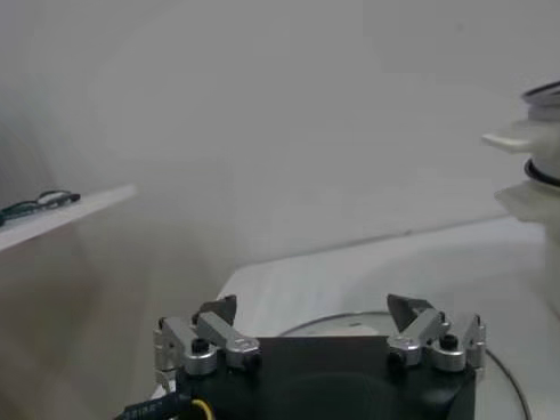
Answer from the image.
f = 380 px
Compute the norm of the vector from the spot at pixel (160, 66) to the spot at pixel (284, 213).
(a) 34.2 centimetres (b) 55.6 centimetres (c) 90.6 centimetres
(a)
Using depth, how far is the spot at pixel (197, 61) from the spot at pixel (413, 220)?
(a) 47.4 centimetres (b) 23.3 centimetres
(a)
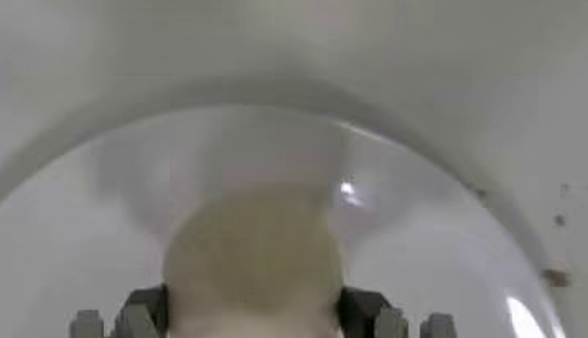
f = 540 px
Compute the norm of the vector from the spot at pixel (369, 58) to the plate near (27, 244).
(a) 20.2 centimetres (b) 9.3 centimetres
(a)
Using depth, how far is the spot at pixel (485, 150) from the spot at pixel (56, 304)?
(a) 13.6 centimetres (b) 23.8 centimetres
(b)
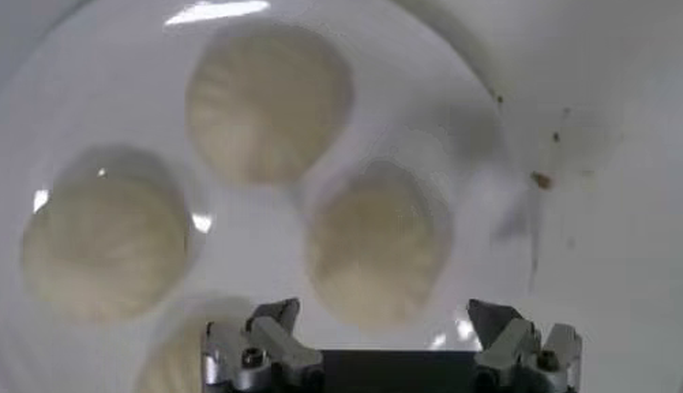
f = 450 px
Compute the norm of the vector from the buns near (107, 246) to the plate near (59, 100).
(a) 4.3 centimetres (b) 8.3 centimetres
(b)
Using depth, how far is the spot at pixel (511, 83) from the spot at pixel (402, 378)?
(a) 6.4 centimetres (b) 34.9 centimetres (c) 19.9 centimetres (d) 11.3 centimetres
(c)
